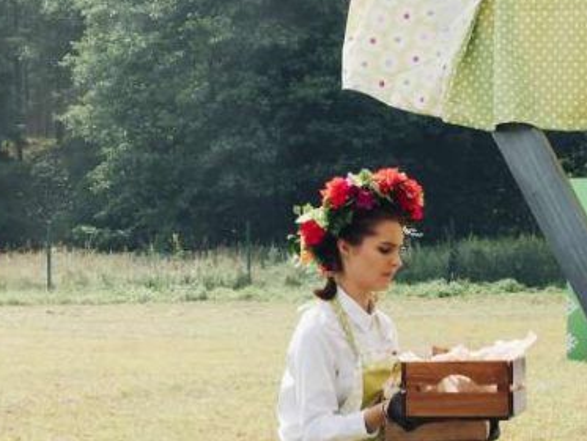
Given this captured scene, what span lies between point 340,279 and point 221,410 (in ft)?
25.8

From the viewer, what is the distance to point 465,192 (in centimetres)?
3736

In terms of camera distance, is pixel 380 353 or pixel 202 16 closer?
pixel 380 353

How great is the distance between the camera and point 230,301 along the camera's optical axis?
24.3 m

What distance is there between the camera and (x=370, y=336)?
406 centimetres

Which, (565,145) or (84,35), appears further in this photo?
(84,35)

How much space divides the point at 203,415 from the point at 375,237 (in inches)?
303

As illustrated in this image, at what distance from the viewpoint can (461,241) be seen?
32672mm

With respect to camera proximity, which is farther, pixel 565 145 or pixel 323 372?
pixel 565 145

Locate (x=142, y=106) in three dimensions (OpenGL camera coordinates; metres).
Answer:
(-3.83, 2.89, -40.23)

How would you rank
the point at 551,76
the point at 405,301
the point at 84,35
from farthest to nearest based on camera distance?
the point at 84,35, the point at 405,301, the point at 551,76

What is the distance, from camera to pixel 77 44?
4120 cm

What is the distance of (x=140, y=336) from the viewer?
60.9 ft

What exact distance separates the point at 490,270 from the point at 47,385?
15.3 meters

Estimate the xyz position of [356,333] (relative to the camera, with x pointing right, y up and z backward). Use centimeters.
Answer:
(16, -29, -403)

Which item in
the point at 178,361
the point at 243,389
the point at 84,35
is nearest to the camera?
the point at 243,389

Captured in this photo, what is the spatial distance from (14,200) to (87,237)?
3.16 m

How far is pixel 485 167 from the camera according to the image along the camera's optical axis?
37242 mm

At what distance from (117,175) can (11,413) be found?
29101 millimetres

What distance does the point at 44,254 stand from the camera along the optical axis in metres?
28.8

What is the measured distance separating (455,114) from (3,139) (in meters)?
43.0

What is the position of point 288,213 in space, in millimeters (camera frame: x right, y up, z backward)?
(-110, 169, -38734)

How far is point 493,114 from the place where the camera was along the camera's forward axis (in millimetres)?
3189
